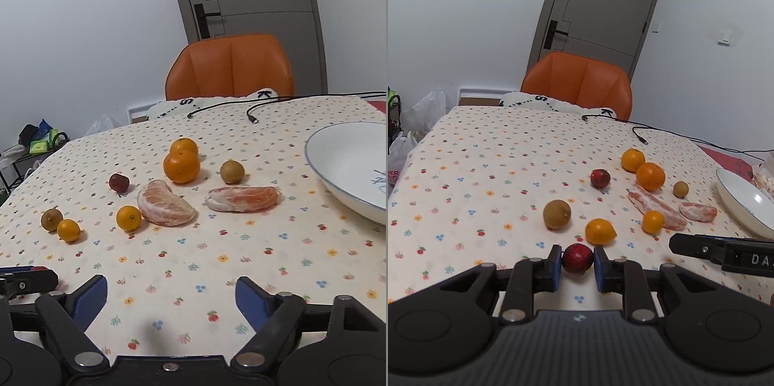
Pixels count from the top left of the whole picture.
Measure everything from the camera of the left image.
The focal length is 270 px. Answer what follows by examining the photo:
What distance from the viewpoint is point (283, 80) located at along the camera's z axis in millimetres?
808

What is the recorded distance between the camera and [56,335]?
59mm

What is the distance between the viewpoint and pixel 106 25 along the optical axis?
1.502m

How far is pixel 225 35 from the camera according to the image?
153.8cm

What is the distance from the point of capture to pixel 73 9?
4.650ft

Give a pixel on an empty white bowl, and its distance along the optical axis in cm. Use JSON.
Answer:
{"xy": [347, 162], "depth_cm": 29.1}

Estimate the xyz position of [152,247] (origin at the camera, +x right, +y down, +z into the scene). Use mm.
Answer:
(-36, 49, 246)

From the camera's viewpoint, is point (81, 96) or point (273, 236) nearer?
point (273, 236)

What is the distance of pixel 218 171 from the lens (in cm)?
34.7

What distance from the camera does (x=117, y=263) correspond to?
23.4 cm

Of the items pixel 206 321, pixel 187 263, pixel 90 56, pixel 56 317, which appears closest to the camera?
pixel 56 317

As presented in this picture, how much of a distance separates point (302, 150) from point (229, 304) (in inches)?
10.07

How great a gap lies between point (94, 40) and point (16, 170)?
1250 millimetres

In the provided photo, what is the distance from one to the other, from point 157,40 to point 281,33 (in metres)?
0.793

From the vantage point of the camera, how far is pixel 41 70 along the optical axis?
5.348 feet

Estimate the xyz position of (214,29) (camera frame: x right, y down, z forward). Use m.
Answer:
(0.152, -1.033, 1.520)

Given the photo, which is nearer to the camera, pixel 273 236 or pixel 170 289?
pixel 170 289

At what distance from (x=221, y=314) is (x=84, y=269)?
0.446 ft
